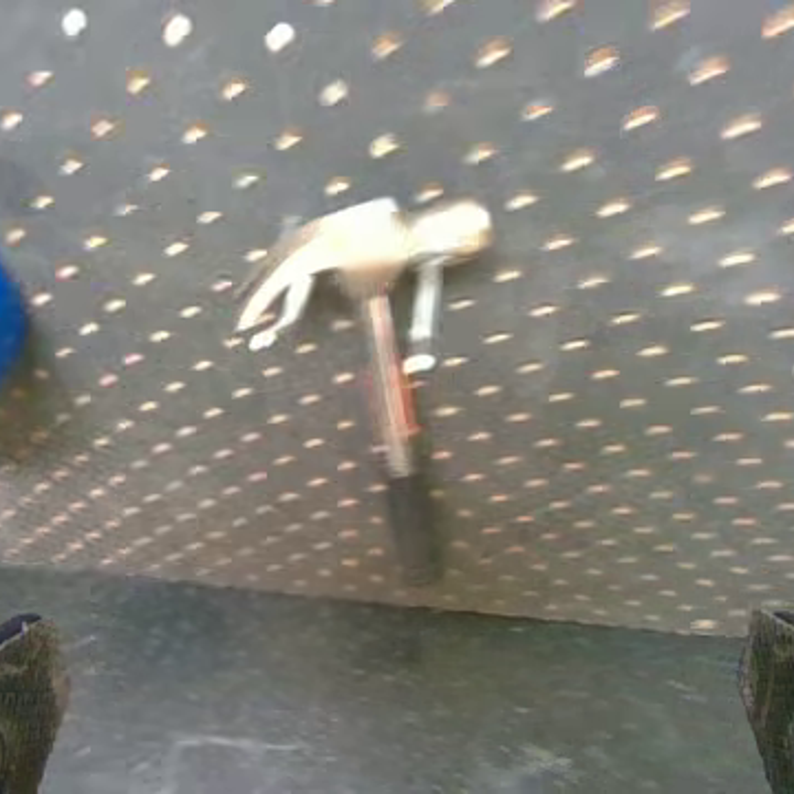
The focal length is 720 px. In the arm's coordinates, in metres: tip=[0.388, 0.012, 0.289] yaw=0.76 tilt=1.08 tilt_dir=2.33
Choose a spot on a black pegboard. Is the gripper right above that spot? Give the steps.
Black pegboard: at (762, 331)
Spot straight below the gripper: below the image
Error right in the image ≈ 0.109 m
Error up in the image ≈ 0.116 m
Image right, in the arm's axes = (cos(yaw), sin(yaw)) = (cos(0.76), sin(0.76)) = (0.725, 0.689)
Image up, in the arm's axes = (-sin(yaw), cos(yaw)) = (-0.689, 0.725)
Move = error right × image right + error up × image up = 0.109 × (0.725, 0.689) + 0.116 × (-0.689, 0.725) = (-0.001, 0.159) m
Goal = tip + move = (0.388, 0.012) + (-0.001, 0.159) = (0.387, 0.171) m
Length of the move = √((-0.001)² + 0.159²) = 0.159 m
Lined up (within 0.02 m)? 0.159 ≥ 0.02, so no
